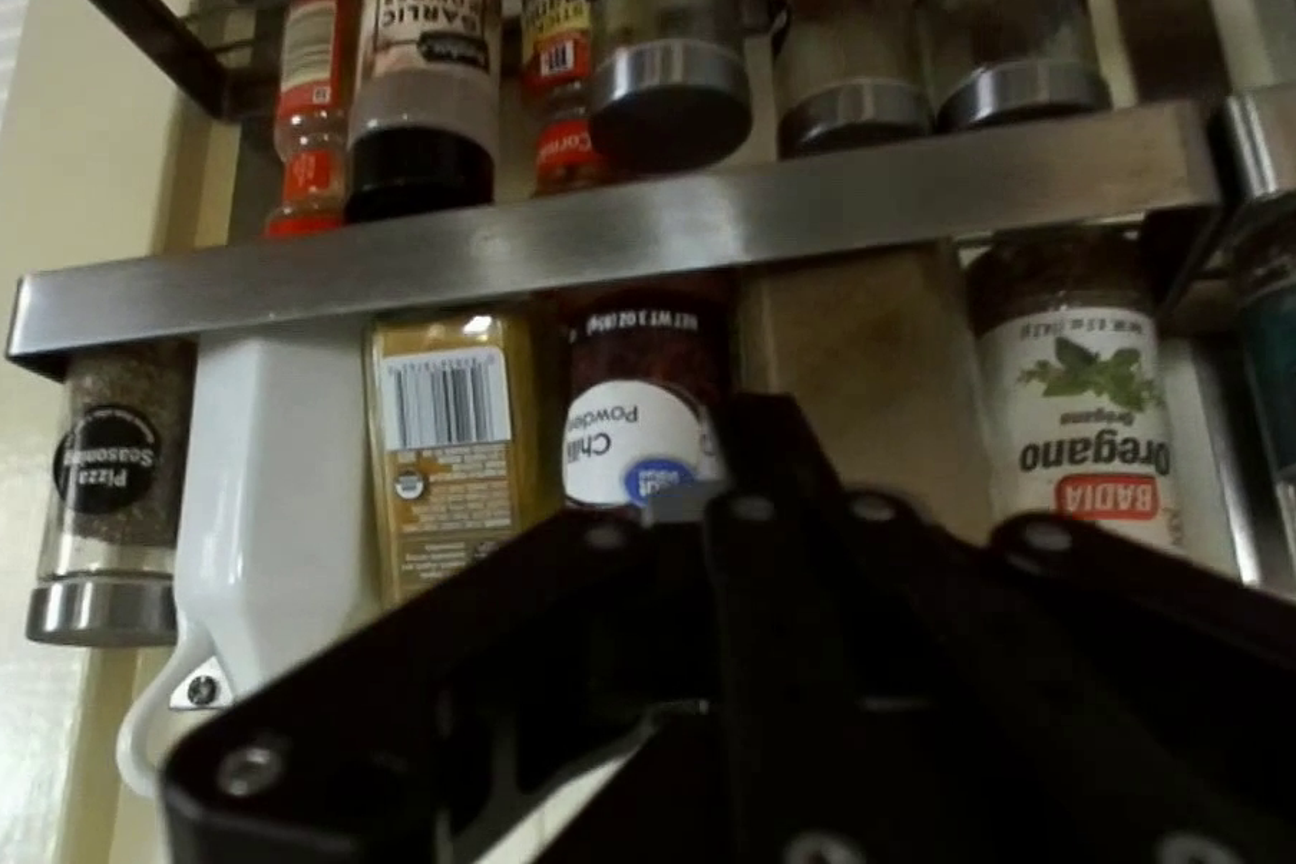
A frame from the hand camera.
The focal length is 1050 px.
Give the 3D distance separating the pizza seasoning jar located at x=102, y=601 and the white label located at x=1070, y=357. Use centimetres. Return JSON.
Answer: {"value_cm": 25.0}
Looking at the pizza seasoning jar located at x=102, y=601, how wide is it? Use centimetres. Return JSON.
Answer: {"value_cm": 3.3}
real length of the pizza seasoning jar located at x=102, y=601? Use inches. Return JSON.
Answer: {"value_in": 3.3}
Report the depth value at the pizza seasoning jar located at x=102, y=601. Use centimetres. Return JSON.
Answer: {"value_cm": 27.8}
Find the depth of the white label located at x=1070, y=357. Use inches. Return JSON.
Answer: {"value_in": 9.6}
